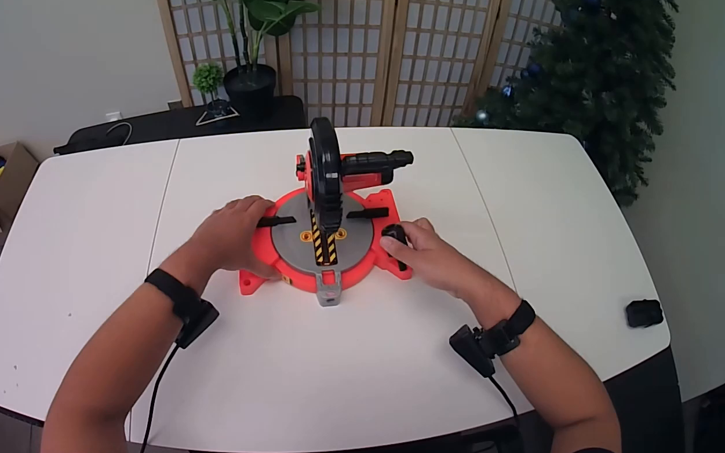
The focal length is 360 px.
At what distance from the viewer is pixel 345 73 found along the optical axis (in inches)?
49.00

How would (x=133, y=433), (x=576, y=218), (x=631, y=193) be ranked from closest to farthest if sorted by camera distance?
(x=133, y=433) → (x=576, y=218) → (x=631, y=193)

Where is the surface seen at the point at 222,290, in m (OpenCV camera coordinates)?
(-0.207, 0.098, 0.498)

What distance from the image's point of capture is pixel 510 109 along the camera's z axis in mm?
1132

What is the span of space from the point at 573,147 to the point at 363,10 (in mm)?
795

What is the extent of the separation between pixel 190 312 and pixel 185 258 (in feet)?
0.206

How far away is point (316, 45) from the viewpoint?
1127 millimetres

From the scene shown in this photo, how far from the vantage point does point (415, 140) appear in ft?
2.378

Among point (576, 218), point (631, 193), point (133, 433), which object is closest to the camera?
point (133, 433)

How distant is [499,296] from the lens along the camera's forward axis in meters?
0.373

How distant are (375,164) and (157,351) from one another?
0.308 metres

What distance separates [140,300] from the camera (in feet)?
1.036

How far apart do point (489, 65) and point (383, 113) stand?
1.639 ft

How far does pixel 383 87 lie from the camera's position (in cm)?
131.0

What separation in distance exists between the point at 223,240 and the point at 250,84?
84.1 centimetres

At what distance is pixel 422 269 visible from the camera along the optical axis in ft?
1.350

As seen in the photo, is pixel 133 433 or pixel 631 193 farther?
pixel 631 193

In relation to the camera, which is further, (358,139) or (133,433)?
(358,139)

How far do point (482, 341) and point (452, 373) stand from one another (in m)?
0.102

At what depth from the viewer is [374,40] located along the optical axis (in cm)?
115.4

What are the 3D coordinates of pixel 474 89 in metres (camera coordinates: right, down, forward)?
(0.486, -0.566, 1.367)

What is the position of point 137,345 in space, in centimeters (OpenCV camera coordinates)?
(-22.0, 12.2, 28.9)
